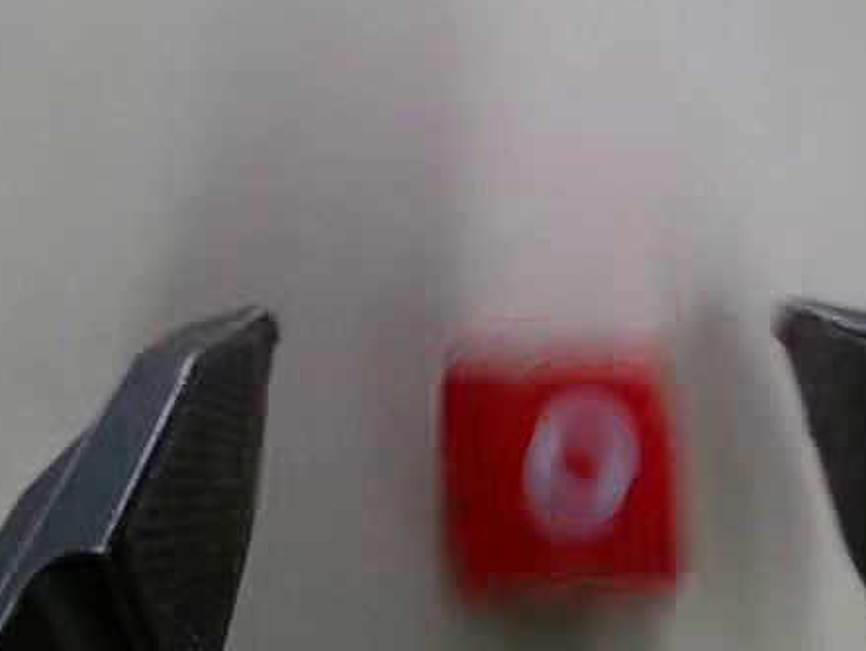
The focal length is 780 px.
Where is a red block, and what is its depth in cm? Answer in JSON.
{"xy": [557, 442], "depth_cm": 9.3}
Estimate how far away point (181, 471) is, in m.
0.068
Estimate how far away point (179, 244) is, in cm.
12.2
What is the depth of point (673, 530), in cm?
9.3
